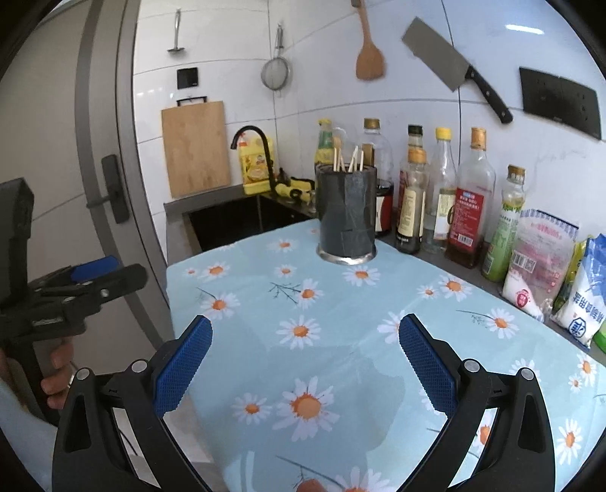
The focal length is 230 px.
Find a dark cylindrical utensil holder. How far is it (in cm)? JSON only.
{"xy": [345, 197], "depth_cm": 36.1}
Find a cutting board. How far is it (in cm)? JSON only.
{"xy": [192, 128], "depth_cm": 73.3}
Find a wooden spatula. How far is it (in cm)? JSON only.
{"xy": [371, 62], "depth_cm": 41.8}
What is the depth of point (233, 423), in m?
0.17
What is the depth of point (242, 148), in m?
0.86
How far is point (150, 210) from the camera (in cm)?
78.8
